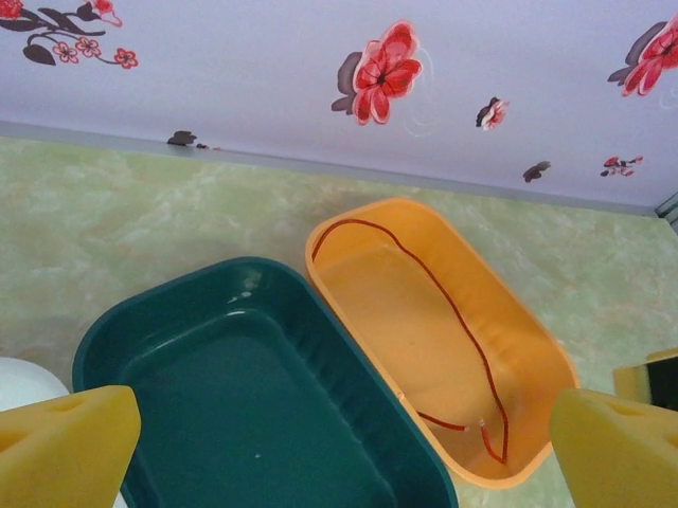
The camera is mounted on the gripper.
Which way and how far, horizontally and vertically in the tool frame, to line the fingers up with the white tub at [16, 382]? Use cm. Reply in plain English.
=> To line the gripper up with the white tub at [16, 382] in its own frame, it should move 18.4 cm left and 10.3 cm down.
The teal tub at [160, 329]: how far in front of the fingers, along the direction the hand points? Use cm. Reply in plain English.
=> The fingertips would draw level with the teal tub at [160, 329] after a forward move of 17.0 cm.
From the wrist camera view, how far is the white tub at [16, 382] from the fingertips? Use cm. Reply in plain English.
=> From the fingertips, the distance to the white tub at [16, 382] comes to 23.1 cm.
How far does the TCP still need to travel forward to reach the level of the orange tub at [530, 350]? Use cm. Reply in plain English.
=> Only counting the approach direction, the orange tub at [530, 350] is forward of the fingertip plane by 22.1 cm.
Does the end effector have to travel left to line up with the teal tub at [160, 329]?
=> Yes.
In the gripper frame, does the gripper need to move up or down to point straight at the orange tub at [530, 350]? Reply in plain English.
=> For pointing at the orange tub at [530, 350], the required vertical shift in the gripper's own frame is down.
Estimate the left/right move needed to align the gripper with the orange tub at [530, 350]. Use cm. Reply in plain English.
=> The side-to-side move that centers the gripper on the orange tub at [530, 350] is 16.9 cm right.
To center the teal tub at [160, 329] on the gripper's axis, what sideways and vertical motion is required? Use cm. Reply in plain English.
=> To line the gripper up with the teal tub at [160, 329] in its own frame, it should move 13.7 cm left and 12.7 cm down.
